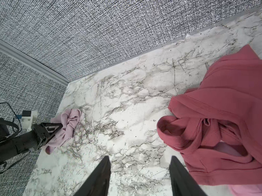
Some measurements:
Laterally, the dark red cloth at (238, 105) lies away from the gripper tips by 15.5 cm to the right.
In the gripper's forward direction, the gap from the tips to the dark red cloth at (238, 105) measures 9.1 cm.
